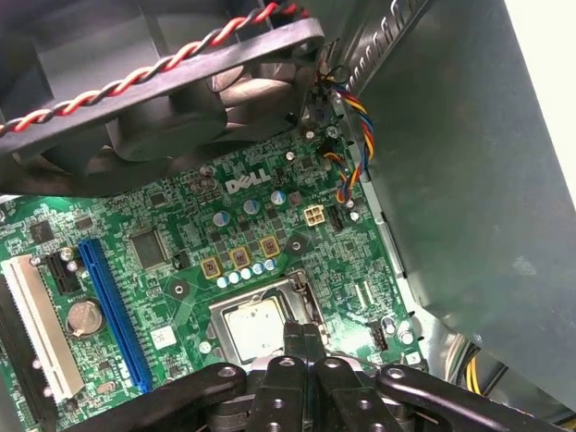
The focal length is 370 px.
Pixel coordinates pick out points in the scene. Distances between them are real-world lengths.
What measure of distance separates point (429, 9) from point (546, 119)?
0.049 meters

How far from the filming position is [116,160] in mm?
150

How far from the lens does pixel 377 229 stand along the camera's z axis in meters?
0.224

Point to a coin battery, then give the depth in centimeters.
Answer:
(83, 317), 21.2 centimeters

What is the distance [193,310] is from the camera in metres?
0.220

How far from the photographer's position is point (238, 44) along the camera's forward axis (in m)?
0.076

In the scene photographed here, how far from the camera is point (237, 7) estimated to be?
0.263 feet

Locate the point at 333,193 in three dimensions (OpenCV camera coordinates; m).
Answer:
(0.027, -0.013, 0.222)

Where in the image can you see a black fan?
(166, 96)

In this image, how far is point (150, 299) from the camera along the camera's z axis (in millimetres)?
219

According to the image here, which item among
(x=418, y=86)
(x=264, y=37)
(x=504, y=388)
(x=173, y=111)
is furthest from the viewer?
(x=504, y=388)

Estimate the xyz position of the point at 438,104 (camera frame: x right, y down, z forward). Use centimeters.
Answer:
(4.9, -3.6, 12.1)

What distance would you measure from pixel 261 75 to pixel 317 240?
113 millimetres

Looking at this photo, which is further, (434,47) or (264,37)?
(434,47)

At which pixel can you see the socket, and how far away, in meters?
(259, 321), 0.215 meters

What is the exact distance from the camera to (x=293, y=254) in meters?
0.222

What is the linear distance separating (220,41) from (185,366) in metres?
0.200

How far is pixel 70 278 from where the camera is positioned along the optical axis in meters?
0.213

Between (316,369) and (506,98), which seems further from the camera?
(316,369)

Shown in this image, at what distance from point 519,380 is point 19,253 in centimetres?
32.6
